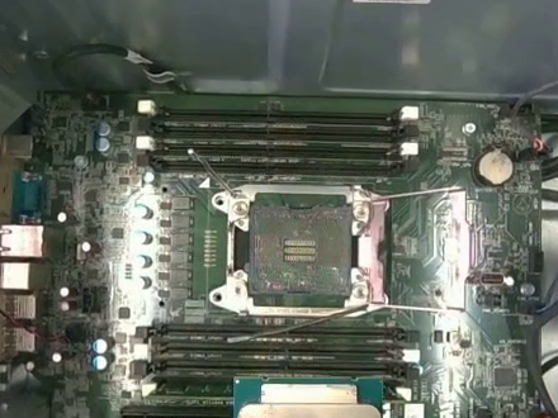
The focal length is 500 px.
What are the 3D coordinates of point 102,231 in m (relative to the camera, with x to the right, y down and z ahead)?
(-0.104, 0.013, 0.294)

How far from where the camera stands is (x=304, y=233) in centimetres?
29.2

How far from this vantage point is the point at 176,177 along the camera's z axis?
0.298 metres

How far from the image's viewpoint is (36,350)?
27.3 centimetres

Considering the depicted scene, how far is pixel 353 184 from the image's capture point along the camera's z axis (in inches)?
11.78

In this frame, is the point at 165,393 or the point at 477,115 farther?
the point at 477,115

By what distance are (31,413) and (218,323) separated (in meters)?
0.112

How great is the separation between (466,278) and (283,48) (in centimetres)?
16.6

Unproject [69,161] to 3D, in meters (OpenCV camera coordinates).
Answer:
(-0.124, -0.028, 0.299)

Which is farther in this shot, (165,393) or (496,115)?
(496,115)

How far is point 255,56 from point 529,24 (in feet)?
0.409

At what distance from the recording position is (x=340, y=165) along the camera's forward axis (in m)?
0.298

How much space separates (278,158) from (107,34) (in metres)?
0.112

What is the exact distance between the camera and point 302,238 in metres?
0.291

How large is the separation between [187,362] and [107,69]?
16.7 centimetres

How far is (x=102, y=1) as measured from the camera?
205 mm

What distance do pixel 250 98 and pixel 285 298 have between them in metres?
0.121

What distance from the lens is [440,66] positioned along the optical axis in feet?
0.864

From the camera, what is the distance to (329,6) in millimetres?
208

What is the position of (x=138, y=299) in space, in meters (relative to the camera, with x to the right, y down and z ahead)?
(-0.082, 0.053, 0.290)
